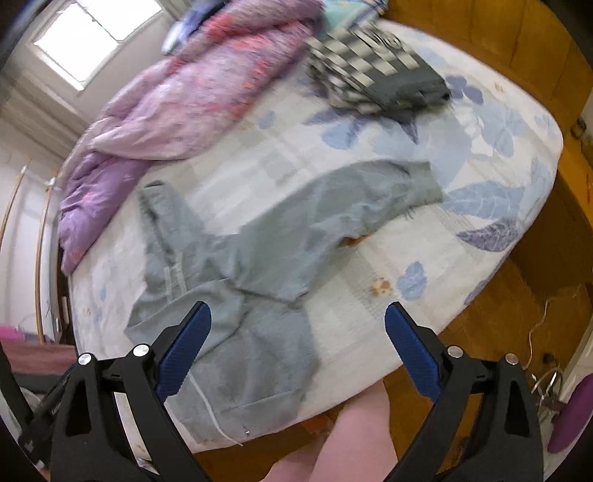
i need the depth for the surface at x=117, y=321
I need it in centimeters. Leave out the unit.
45.2
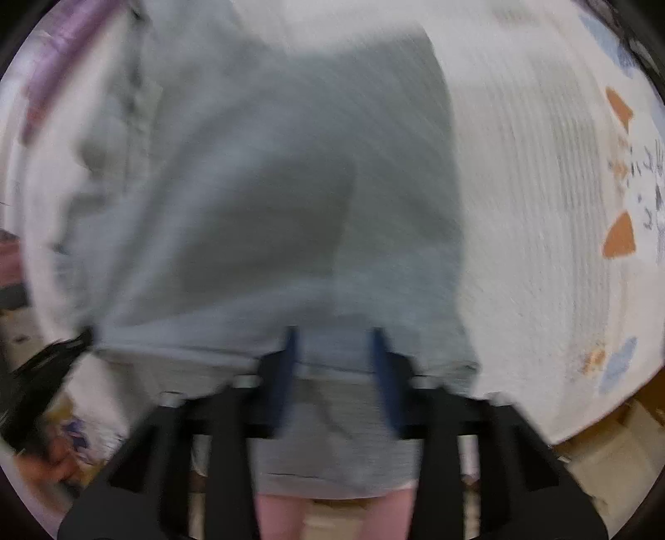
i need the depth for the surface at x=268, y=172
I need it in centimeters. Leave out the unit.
10.9
